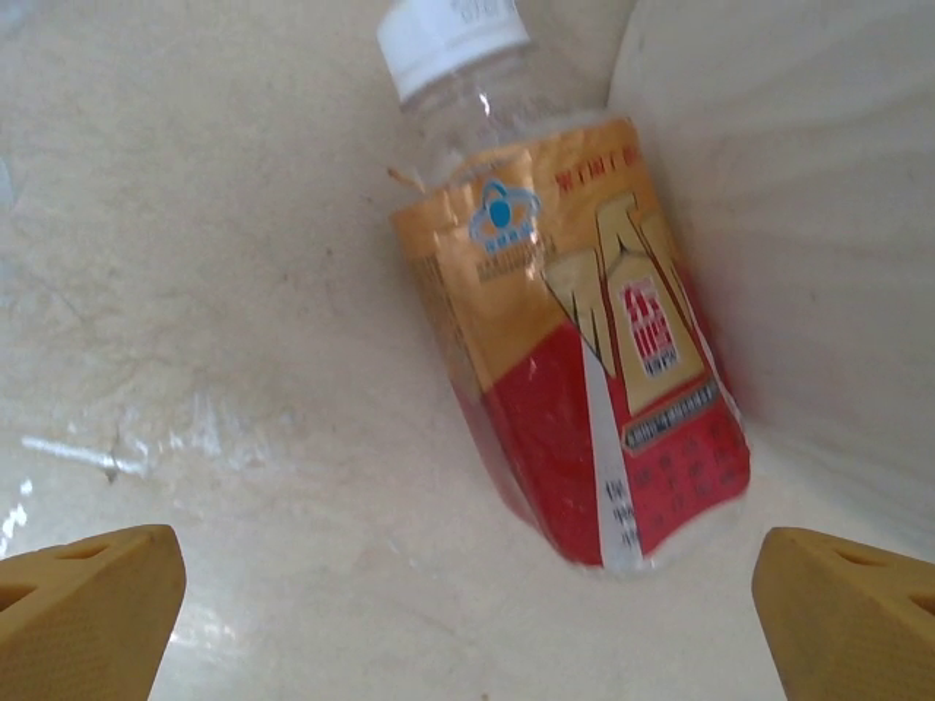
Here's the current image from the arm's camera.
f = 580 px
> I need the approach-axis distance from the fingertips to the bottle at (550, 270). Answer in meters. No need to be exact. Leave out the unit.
0.04
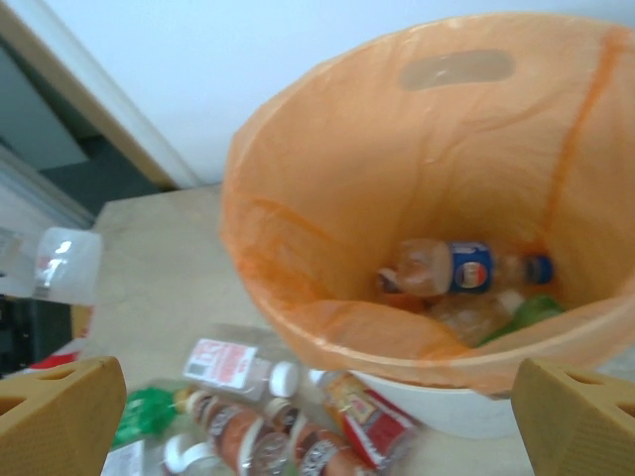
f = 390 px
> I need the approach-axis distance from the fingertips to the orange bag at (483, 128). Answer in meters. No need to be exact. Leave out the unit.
0.28
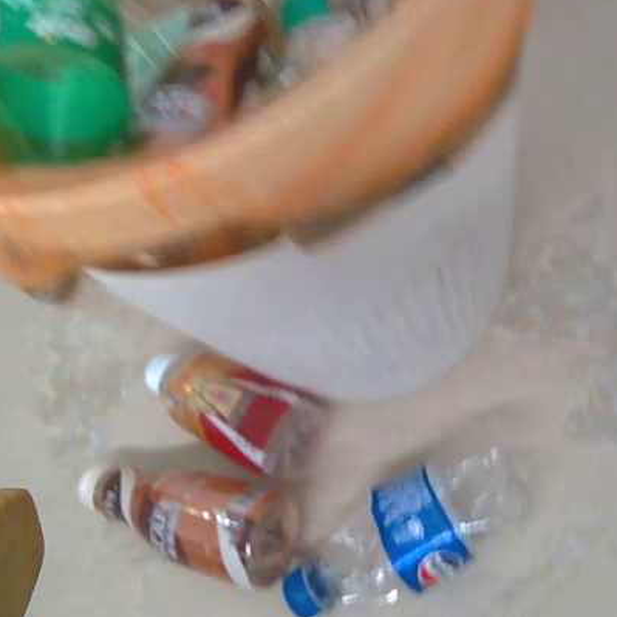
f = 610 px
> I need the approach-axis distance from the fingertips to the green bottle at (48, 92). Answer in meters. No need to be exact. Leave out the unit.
0.17
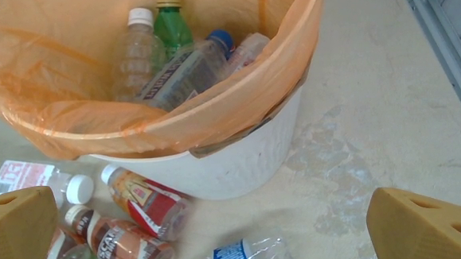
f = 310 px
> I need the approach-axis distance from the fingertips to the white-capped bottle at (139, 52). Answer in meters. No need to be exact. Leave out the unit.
0.26
